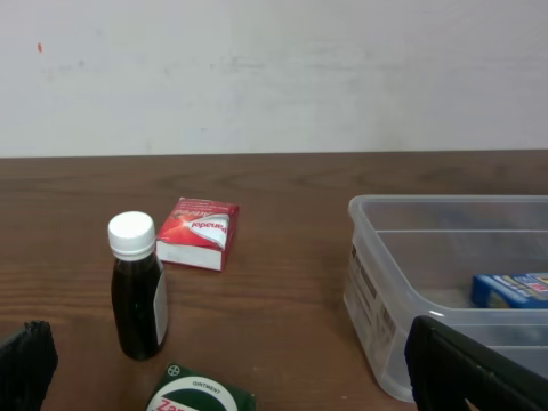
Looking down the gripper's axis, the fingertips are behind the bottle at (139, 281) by 13.0 cm.
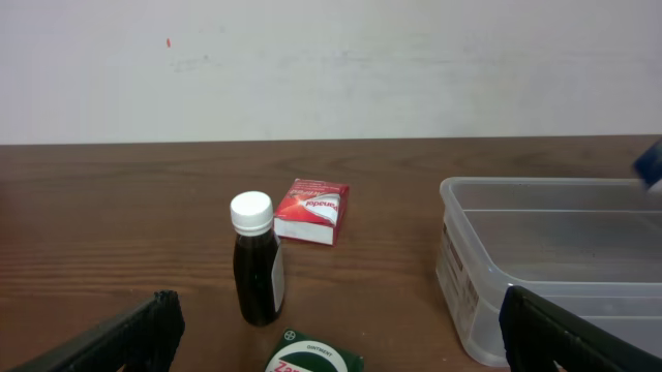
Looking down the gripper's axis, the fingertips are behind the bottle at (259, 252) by 13.1 cm.
